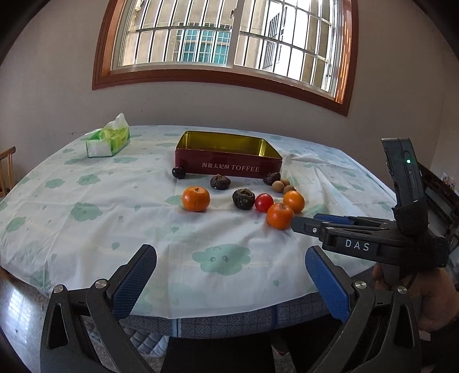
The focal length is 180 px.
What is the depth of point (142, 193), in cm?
27.9
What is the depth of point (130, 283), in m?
0.071
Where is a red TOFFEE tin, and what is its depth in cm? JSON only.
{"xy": [229, 166], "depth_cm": 36.6}
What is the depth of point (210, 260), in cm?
19.1
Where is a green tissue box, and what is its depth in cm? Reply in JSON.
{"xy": [109, 140], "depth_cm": 37.4}
